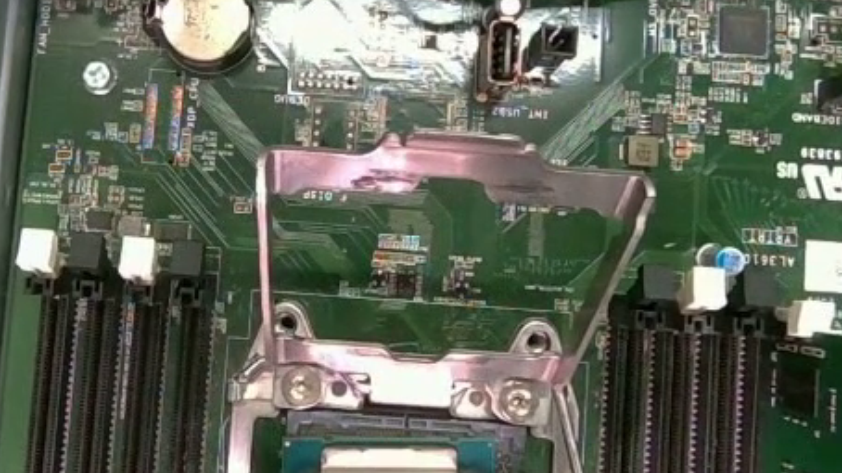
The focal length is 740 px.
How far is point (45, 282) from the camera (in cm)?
15.2
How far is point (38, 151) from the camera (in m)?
0.167
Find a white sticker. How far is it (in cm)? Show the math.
Pixel: (831, 262)
Edge pixels: (832, 291), (834, 241)
Span in the image = √((834 - 832)² + (291 - 241)²) = 50 px
Physical span ≈ 1.1 cm
Depth = focal length × physical span / span in the image = 740 × 1.1 / 50 = 16.3 cm
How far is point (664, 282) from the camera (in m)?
0.149
